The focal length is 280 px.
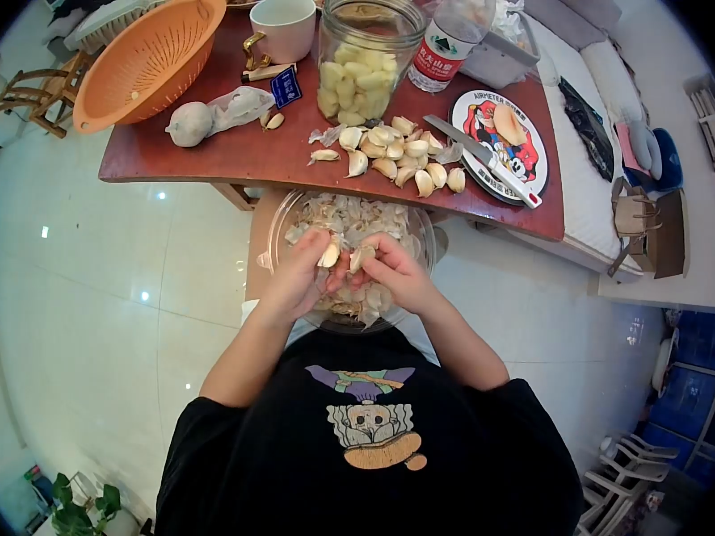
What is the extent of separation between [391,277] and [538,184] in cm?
28.8

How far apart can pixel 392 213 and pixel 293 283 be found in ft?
0.603

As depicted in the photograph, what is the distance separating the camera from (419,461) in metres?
0.177

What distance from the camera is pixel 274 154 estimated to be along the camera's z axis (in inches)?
12.11

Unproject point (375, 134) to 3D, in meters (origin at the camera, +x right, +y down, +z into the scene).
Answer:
(0.022, -0.157, 0.296)

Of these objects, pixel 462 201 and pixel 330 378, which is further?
pixel 462 201

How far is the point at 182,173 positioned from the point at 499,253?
1.122 meters

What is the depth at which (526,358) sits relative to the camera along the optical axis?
3.937 feet

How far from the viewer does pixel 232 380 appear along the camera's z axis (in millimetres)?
293

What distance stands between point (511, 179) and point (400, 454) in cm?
36.2

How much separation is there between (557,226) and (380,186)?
31.1 cm

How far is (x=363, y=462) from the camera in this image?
0.583 feet

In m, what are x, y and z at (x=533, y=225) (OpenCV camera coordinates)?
(0.273, -0.068, 0.359)

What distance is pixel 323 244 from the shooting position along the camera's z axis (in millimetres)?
315

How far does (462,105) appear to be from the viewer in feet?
1.077

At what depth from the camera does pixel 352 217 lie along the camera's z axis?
0.419 m

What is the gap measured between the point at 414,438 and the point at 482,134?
1.313 ft

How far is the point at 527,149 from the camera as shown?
355 millimetres

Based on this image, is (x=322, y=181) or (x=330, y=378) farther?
(x=322, y=181)

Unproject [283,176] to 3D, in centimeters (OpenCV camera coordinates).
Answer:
(-8.8, -11.1, 31.0)
